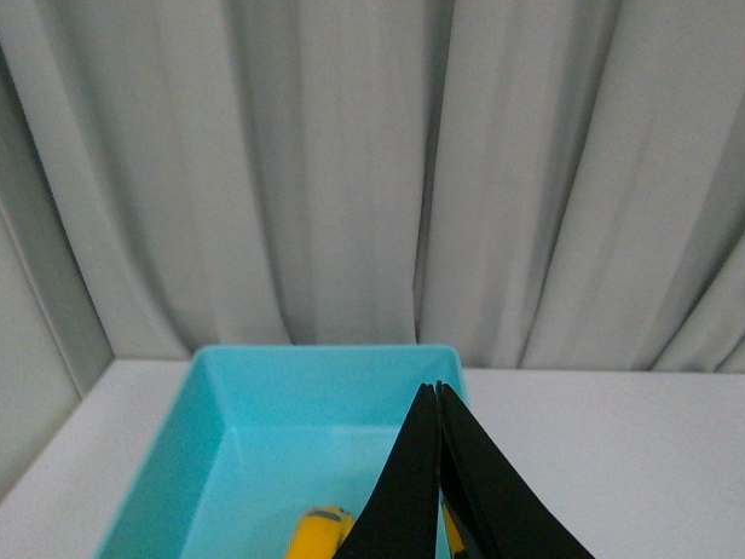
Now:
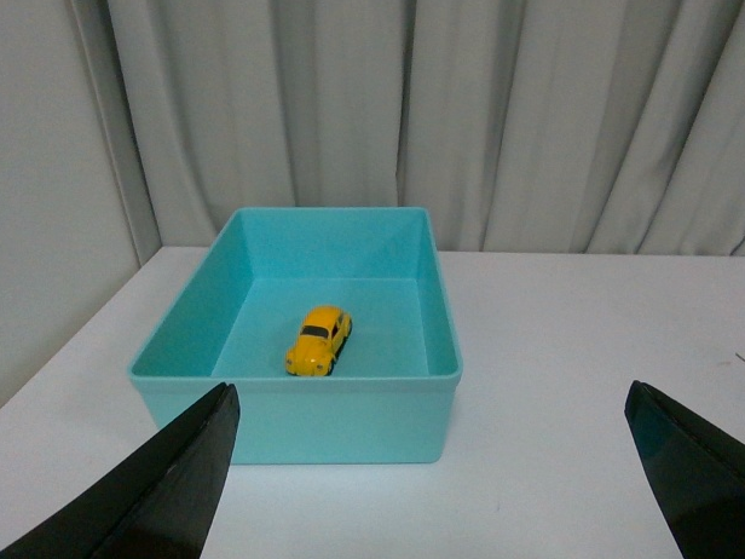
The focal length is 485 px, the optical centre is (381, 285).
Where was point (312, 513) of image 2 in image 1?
out of view
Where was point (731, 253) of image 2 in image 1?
out of view
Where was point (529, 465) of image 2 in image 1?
out of view
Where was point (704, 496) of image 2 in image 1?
on the gripper
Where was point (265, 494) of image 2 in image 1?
out of view
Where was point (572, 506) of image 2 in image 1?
out of view
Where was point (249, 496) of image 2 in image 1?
out of view
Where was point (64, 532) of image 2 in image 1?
on the gripper
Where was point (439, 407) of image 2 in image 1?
out of view
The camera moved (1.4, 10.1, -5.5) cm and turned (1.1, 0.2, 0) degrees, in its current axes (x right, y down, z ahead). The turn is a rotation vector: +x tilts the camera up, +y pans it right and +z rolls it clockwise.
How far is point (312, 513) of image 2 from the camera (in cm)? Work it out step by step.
Match in image 1: out of view, so can't triangulate
Estimated depth ≈ 34.9 cm
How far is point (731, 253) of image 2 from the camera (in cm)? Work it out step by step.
Match in image 1: out of view, so can't triangulate
Estimated depth ≈ 62.8 cm
